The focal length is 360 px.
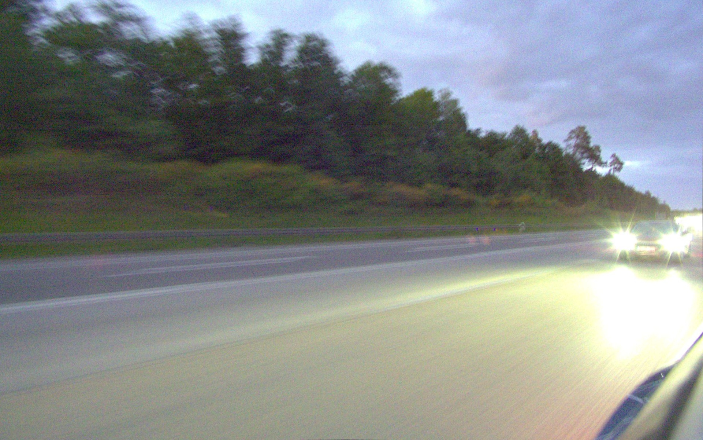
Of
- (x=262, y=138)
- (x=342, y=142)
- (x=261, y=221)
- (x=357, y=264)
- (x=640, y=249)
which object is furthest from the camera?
(x=342, y=142)

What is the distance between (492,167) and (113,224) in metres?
58.2

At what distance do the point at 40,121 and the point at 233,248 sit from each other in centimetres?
1546

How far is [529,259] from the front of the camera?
1307cm

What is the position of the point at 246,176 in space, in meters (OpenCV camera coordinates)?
(-7.14, -2.65, 25.88)

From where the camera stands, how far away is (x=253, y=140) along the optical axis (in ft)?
111

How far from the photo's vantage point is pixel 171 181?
22.5 metres

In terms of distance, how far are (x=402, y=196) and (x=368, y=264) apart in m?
25.2

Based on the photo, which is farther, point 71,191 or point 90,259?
point 71,191

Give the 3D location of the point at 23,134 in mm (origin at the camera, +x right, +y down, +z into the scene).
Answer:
(-19779, -4788, 22239)

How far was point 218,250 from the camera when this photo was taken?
56.0 feet

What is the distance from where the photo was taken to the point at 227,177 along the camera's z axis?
25.3 meters

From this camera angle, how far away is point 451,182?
54.2m

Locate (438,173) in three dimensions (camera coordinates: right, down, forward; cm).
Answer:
(1295, -571, 5152)

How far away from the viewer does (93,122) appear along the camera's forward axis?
24.2m

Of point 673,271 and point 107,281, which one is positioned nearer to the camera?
point 107,281

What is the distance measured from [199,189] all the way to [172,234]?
20.7 feet

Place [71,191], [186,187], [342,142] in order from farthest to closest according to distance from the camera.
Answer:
[342,142]
[186,187]
[71,191]

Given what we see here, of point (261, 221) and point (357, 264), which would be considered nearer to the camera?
point (357, 264)

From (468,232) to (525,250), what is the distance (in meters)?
18.6

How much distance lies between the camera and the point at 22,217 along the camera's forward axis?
1712 cm

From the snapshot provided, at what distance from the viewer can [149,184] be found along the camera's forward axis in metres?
21.8

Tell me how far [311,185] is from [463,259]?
59.6 feet
